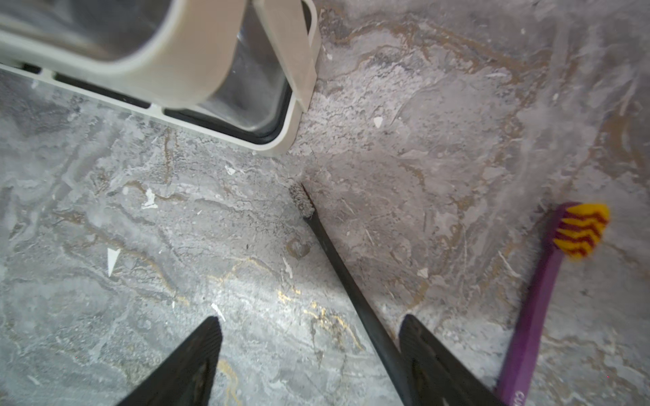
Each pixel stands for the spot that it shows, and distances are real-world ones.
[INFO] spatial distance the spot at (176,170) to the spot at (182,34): 12.7 centimetres.
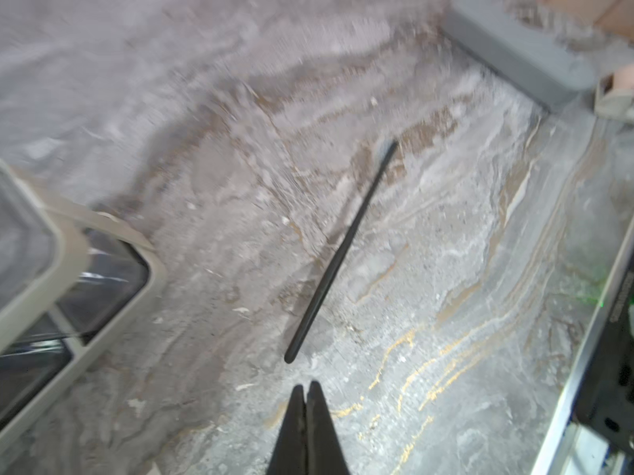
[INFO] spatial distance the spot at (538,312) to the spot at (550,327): 1.3 centimetres.
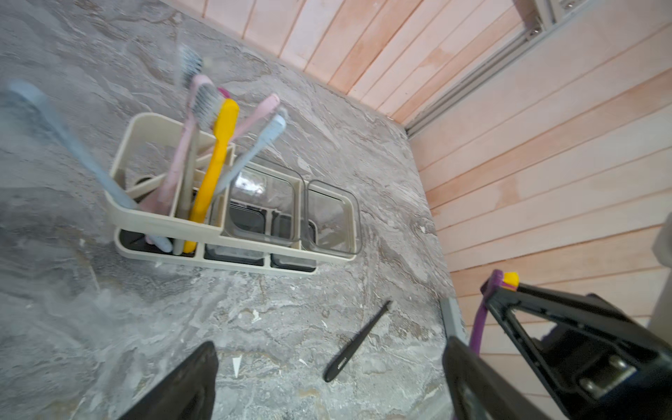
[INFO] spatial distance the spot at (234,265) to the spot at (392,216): 35.9 centimetres.
